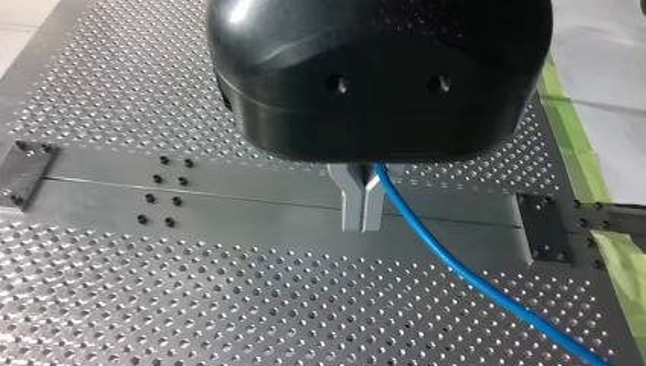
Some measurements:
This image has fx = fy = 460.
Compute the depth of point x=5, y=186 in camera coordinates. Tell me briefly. The distance between the lens and point x=5, y=186 is 53 centimetres.
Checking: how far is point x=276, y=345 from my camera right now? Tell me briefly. From the lens, point x=276, y=345 is about 45 centimetres away.
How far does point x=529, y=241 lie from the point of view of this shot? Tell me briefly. The depth of point x=529, y=241 is 55 centimetres.
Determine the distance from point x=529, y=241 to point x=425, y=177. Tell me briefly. Point x=529, y=241 and point x=425, y=177 are 15 centimetres apart.
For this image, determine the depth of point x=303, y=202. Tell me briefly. Point x=303, y=202 appears at a camera distance of 56 centimetres.
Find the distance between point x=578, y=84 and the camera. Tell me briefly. In camera coordinates, point x=578, y=84 has a depth of 77 centimetres.
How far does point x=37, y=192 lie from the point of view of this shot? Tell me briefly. Along the camera's viewing axis, point x=37, y=192 is 53 centimetres out.
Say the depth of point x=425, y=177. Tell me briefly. The scene depth at point x=425, y=177 is 60 centimetres.
